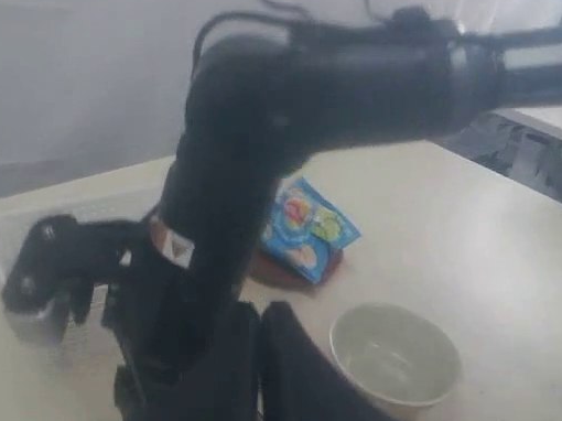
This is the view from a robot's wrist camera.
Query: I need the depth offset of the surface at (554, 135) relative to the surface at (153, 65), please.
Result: 27.2 centimeters
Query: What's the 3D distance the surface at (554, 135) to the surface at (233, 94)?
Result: 131.4 centimeters
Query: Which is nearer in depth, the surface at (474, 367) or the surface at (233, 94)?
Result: The surface at (233, 94)
